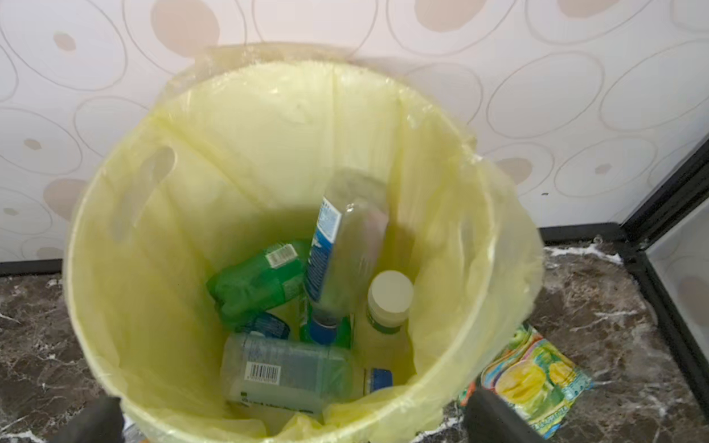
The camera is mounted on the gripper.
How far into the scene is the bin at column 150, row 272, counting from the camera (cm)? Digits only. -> 29.0
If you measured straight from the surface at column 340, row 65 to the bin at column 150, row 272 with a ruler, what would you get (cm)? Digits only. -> 21.9
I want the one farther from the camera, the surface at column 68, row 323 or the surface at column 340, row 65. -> surface at column 68, row 323
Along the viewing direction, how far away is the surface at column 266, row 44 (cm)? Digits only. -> 30.7
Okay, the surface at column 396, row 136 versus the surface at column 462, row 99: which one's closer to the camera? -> surface at column 396, row 136
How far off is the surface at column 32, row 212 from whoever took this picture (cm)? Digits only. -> 47.4
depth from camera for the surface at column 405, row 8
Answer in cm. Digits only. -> 31.7
